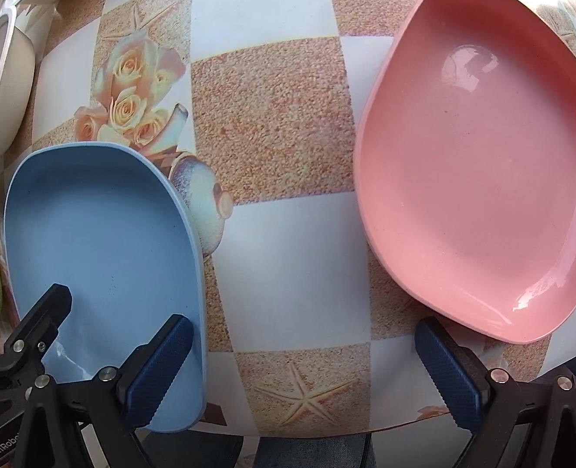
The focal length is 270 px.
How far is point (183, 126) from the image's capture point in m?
0.10

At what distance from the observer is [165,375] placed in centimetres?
8.2

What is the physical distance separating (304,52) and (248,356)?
0.437 ft

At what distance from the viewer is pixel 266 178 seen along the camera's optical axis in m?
0.10

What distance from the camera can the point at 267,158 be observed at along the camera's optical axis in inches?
3.88

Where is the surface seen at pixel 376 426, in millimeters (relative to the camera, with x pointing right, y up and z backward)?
(48, -107, -116)

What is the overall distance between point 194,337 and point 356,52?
0.463 feet

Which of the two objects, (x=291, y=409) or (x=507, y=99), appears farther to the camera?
(x=291, y=409)

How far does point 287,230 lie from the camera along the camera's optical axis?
103 mm

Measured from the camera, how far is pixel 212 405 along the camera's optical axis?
0.12 m

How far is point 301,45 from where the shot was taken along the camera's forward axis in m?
0.09

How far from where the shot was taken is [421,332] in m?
0.10

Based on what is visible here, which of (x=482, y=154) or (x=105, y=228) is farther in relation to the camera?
(x=105, y=228)

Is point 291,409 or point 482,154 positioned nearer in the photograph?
point 482,154

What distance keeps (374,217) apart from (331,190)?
0.80 inches

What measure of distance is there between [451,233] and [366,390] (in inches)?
3.31

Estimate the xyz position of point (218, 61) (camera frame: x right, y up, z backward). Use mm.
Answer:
(-30, 72, -93)

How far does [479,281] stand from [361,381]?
0.233 ft

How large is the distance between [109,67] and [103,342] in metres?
0.15

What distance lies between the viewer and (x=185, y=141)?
10.0 centimetres

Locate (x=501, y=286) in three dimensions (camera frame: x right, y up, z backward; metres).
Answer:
(0.092, -0.023, -0.088)
